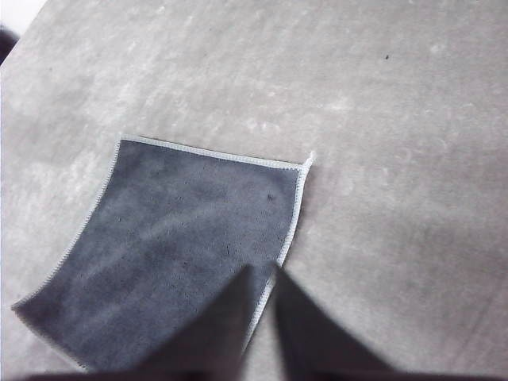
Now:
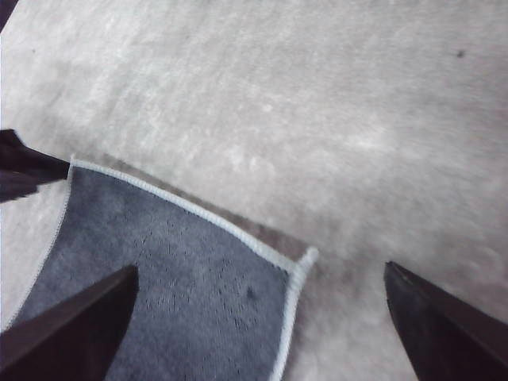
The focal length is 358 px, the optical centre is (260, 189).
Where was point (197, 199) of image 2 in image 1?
[224, 153]
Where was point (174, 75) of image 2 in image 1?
[196, 79]
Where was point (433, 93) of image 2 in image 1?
[372, 78]
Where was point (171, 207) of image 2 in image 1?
[206, 159]
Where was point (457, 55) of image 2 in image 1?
[385, 58]
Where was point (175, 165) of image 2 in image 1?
[203, 135]
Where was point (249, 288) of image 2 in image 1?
[269, 194]
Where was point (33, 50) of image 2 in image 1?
[50, 68]
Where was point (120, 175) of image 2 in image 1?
[162, 143]
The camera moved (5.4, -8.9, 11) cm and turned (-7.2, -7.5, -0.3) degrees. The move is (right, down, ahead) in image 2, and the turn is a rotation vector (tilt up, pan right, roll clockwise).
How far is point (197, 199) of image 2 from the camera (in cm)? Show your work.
In image 1: (224, 153)
Lens distortion: small
With the camera's turn undone = (224, 153) rotated by (7.2, 7.5, 0.3) degrees = (271, 107)
Disparity in y = 107 - 199 = -92 px
Pixels from centre = 107 - 189 = -82 px
Depth = (focal length * move down - pixels from centre * move ahead) / disparity = (358 * (-8.9) - (-82) * 11) / (-92) = (-3186.2 - (-902)) / (-92) = -2284.2 / (-92) = 24.8 cm
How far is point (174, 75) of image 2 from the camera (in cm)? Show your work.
In image 1: (196, 79)
Lens distortion: small
With the camera's turn undone = (196, 79) rotated by (7.2, 7.5, 0.3) degrees = (242, 29)
Disparity in x = 242 - 174 = 68 px
Pixels from centre = 242 - 260 = -18 px
Depth = (focal length * move right - pixels from centre * move ahead) / disparity = (358 * 5.4 - (-18) * 11) / 68 = (1933.2 - (-198)) / 68 = 2131.2 / 68 = 31.3 cm
